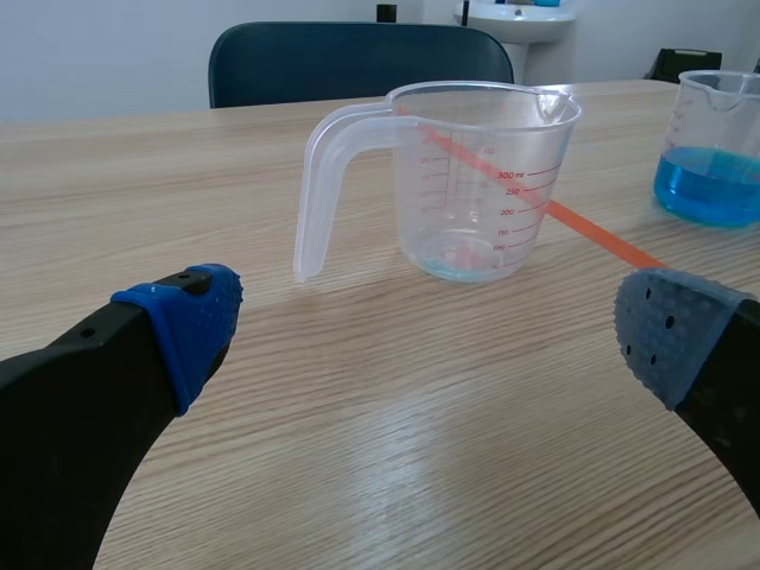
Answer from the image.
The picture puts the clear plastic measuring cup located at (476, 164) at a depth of 20 cm.
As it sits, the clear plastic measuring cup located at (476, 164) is 9 cm tall.
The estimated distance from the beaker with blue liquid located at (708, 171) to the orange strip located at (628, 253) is 8 cm.
